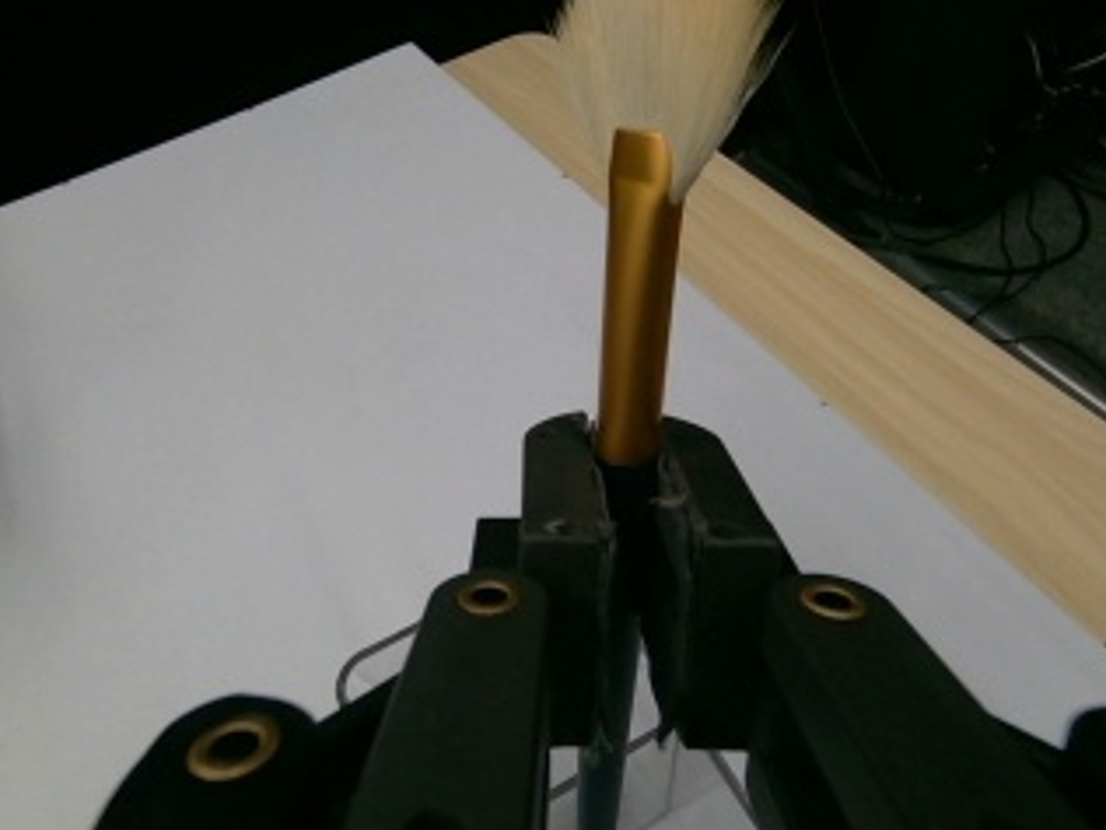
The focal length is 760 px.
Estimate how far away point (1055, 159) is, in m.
1.357
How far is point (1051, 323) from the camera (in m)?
1.210
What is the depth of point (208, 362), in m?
0.371
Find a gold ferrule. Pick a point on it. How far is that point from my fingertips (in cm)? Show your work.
Where the fingertips would meet: pixel (598, 464), depth ≈ 11.2 cm
Gold ferrule: pixel (645, 218), depth ≈ 8.1 cm
Forward = object depth − fingertip depth = 8.1 − 11.2 = -3.1 cm
Right of the fingertips ≈ 0.3 cm
Down from the fingertips ≈ -2.8 cm
Total distance = √(forward² + right² + down²) = √((-3.1)² + 0.3² + (-2.8)²) = 4.2 cm
